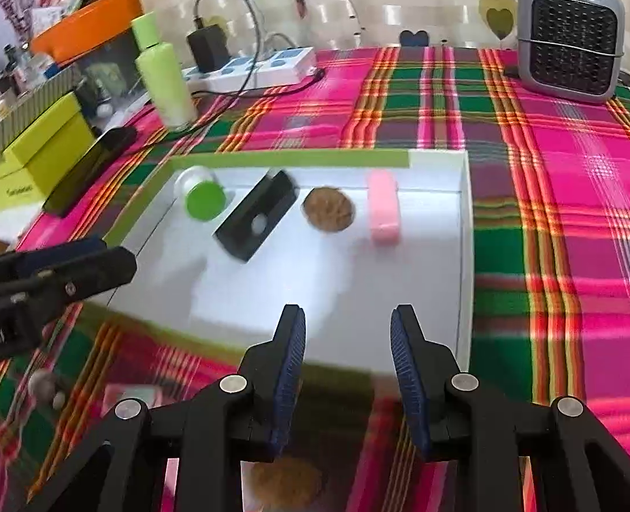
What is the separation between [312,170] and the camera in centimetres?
24.8

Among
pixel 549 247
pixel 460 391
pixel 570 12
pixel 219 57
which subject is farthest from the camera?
pixel 219 57

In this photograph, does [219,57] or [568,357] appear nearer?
[568,357]

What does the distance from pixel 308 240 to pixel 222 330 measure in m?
0.080

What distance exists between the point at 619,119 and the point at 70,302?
462 mm

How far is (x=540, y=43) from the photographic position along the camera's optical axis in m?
0.249

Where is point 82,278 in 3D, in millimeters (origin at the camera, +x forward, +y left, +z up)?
(131, 102, -12)

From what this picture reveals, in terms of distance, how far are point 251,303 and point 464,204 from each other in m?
0.139

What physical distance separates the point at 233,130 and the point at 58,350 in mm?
274

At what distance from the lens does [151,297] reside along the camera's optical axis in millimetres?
231

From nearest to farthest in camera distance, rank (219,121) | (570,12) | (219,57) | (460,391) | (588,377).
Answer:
(460,391)
(588,377)
(570,12)
(219,121)
(219,57)

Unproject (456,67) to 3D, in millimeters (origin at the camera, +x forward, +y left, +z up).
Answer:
(365, -171, 230)

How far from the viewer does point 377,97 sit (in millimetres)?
344

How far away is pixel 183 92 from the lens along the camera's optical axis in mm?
372

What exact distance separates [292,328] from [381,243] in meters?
0.124

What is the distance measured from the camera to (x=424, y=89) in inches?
13.32

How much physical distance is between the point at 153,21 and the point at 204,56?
13.5 centimetres

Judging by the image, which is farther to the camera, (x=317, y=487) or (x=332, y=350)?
(x=332, y=350)

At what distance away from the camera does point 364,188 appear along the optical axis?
24.7cm

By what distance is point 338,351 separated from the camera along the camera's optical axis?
178mm

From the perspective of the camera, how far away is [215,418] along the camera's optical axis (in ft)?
0.224

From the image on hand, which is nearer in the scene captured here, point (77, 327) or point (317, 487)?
point (317, 487)

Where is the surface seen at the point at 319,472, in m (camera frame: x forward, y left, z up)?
(0.141, 0.000, -0.099)
